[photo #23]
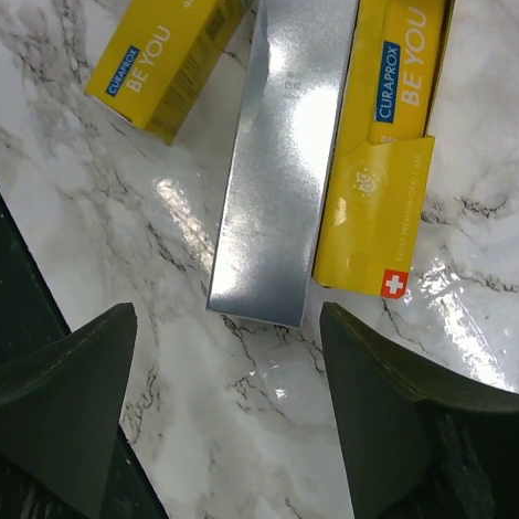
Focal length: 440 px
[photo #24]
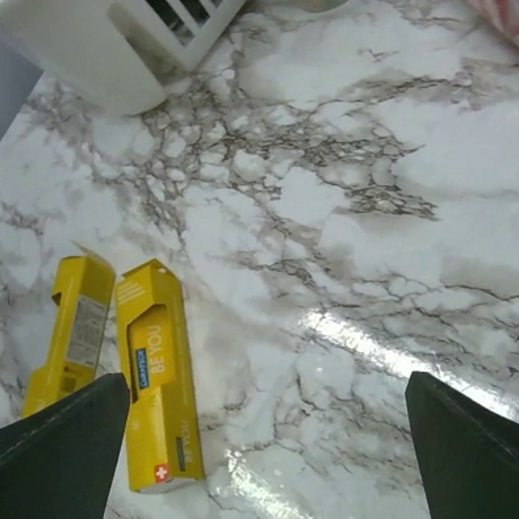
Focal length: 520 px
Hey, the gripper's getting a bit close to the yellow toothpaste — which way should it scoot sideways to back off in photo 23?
Left

